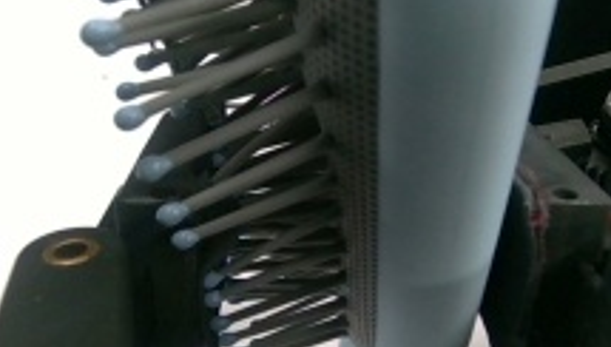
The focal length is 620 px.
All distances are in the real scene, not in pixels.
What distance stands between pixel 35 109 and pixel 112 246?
242 millimetres

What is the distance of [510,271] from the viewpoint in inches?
3.56

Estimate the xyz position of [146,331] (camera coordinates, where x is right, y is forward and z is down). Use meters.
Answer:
(-0.022, 0.086, 0.022)

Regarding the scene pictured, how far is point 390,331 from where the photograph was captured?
0.299ft

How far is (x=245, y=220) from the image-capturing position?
0.087 metres

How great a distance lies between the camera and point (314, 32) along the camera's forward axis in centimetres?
7.5

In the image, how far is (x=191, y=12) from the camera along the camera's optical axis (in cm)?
7.4

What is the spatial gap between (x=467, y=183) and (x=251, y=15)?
0.111ft

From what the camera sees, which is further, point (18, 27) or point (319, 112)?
point (18, 27)

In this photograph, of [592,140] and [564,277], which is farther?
[592,140]

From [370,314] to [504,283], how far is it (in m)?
0.021

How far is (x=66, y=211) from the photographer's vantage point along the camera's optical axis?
0.256 metres

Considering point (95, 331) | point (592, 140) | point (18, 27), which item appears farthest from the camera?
point (18, 27)

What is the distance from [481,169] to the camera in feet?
0.240

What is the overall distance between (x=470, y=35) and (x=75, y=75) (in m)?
0.296

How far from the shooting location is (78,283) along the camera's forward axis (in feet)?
0.235

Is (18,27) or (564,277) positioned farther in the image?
(18,27)

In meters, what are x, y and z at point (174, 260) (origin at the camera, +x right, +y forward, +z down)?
(-0.018, 0.085, 0.012)

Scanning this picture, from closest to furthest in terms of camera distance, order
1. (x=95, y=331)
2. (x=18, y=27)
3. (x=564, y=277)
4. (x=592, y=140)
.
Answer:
(x=95, y=331)
(x=564, y=277)
(x=592, y=140)
(x=18, y=27)

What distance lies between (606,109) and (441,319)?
10.3cm

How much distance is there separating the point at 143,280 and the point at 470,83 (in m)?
0.050

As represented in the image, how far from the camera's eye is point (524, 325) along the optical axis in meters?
0.088

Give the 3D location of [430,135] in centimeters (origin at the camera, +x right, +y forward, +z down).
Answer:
(1.4, 7.0, -0.4)
